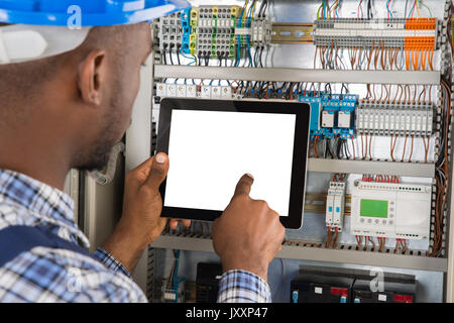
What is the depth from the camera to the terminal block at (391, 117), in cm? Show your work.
Edge pixels: (356, 118), (436, 120)
Physical span parallel to the image plane ≈ 35.8 cm
Apparent span = √((436 − 356)² + (120 − 118)²) = 80 px
Focal length ≈ 480 px
Depth = focal length × physical span / apparent span = 480 × 35.8 / 80 = 214.8 cm
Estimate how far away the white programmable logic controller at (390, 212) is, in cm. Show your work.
Edge pixels: (350, 209), (430, 209)
Physical span parallel to the image plane ≈ 35.6 cm
Apparent span = 430 − 350 = 80 px
Depth = focal length × physical span / apparent span = 480 × 35.6 / 80 = 213.6 cm
